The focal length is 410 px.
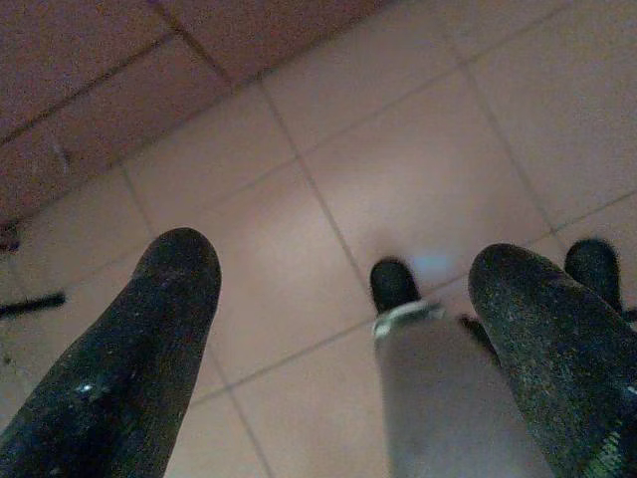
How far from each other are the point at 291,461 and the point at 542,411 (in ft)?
2.29

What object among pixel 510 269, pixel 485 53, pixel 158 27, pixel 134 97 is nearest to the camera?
pixel 510 269

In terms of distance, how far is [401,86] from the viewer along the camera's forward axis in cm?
63.8

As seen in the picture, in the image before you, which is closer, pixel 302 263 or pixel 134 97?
pixel 134 97

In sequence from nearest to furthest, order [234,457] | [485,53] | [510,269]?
[510,269], [485,53], [234,457]

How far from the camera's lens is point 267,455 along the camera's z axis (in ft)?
2.23

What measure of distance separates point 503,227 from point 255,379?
47.5cm

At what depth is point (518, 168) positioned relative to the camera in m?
0.61

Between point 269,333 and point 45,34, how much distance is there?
49.4cm

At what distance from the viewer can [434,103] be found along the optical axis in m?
0.63

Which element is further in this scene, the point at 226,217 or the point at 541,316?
the point at 226,217

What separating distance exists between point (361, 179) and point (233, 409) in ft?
1.48

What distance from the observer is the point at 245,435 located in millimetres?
687

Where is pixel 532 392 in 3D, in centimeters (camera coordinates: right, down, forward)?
(4.1, 3.0, 7.7)

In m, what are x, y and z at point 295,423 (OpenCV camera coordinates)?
(-0.046, 0.310, 0.671)

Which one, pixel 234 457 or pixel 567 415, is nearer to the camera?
pixel 567 415

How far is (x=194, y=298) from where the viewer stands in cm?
8.3

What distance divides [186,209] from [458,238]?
45.9 centimetres

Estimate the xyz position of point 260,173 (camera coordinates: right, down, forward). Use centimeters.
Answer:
(-10.5, -11.1, 67.8)

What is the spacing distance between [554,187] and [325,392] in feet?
1.58

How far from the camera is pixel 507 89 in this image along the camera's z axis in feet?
2.01

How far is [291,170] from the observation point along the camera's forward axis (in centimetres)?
66.9

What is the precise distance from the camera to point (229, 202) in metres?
0.69
